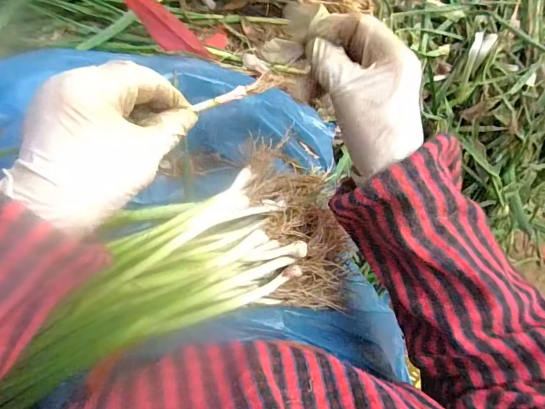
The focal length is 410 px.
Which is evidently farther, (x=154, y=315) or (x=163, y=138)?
(x=154, y=315)

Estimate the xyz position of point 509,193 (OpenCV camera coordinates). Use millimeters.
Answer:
(383, -19, 653)

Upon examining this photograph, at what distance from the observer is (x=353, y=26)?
0.27m

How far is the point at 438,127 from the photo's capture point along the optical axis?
0.57 m

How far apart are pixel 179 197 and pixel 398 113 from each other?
205mm

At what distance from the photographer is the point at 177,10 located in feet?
1.39

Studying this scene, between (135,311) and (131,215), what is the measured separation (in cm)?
7.7

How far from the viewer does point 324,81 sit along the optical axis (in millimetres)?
265

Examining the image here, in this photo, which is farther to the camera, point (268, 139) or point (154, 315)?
point (268, 139)

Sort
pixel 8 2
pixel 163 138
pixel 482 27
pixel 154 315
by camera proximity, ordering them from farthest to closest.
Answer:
pixel 482 27 → pixel 8 2 → pixel 154 315 → pixel 163 138

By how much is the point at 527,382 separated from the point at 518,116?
42.5 cm

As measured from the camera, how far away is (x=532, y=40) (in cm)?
53.3

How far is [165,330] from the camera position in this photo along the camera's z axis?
33.5 centimetres

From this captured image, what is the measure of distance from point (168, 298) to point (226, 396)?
0.397ft

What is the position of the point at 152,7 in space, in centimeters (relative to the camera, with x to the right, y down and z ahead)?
(-9.1, -14.9, 32.0)

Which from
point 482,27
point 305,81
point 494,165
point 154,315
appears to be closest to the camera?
point 305,81

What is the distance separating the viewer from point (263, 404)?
218mm

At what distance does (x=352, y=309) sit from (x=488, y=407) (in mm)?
154

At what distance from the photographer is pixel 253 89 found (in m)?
0.29

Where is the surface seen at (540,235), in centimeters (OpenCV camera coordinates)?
(60.4, 7.0, 90.5)

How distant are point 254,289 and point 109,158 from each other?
17.7 cm

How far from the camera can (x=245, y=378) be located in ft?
0.77

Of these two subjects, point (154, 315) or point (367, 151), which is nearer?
point (367, 151)
